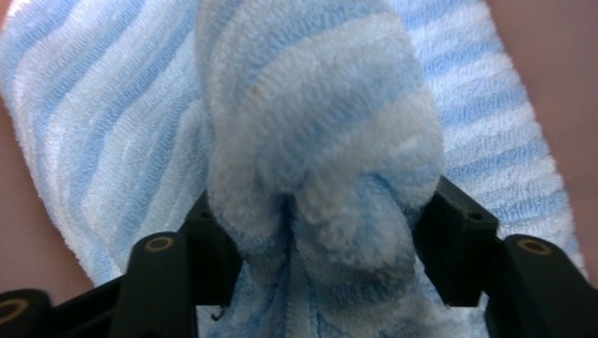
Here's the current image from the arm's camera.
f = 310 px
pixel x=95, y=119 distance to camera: 12 centimetres
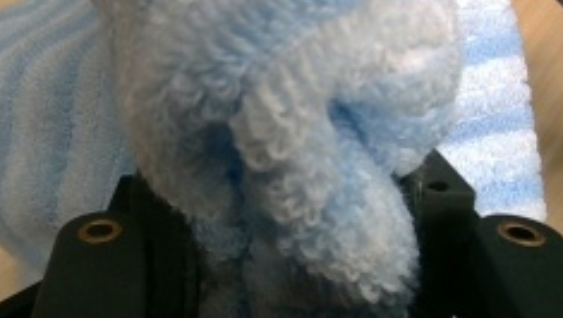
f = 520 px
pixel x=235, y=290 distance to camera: 8 centimetres
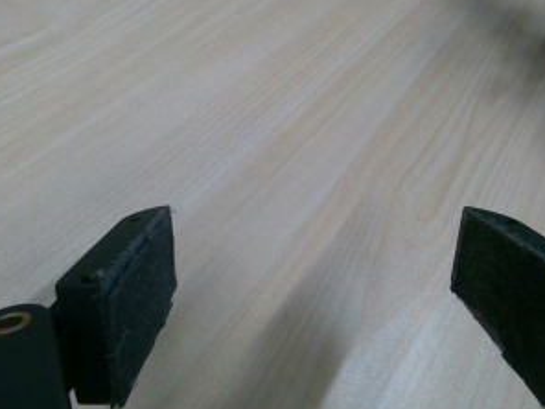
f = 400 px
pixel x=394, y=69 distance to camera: 20 centimetres
